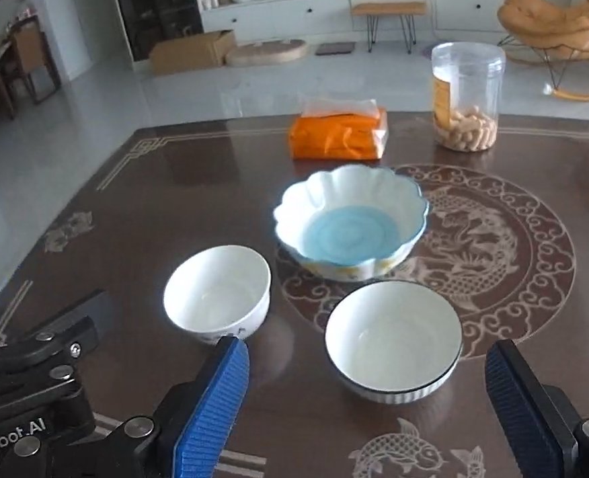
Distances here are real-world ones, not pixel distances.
how far away is the spot at (482,400) from the spot at (539,245) approx. 219 millimeters
Next, the distance between the spot at (456,220) and the spot at (419,202). approx. 72 millimeters
how far is it the dark-rimmed white bowl at (393,339) to the spot at (445,51) approx. 448 millimeters
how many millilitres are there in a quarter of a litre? 250 millilitres
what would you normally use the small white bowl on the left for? it's normally used for serving food like rice or soup.
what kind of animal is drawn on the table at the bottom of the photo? a fish
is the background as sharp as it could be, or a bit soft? a bit soft
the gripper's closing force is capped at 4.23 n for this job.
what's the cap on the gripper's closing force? the closing force is capped at 4.23 n.
If you measured straight from the spot at (210,113) to the spot at (544,146) with a ruler, what would you get? approx. 1961 millimeters
